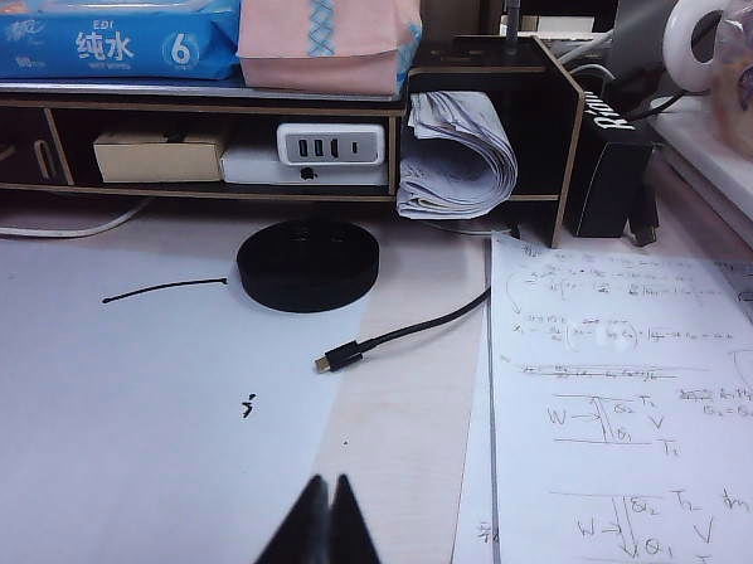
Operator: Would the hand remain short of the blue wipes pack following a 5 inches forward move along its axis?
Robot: yes
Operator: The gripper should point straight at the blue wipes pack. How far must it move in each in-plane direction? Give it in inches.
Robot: You'd go 8.3 inches to the left and 0.5 inches up.
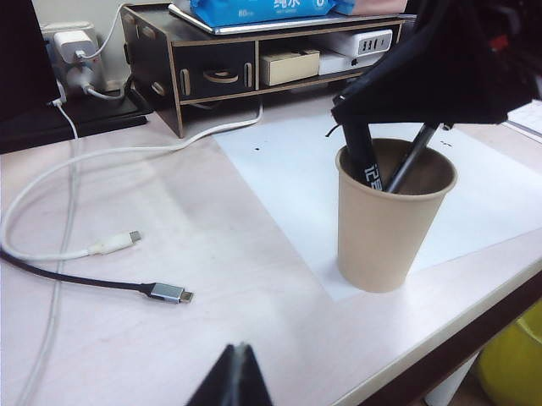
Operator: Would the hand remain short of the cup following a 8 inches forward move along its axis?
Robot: no
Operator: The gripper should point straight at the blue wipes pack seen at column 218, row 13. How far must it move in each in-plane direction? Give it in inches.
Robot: You'd go 2.4 inches to the left and 2.2 inches up.
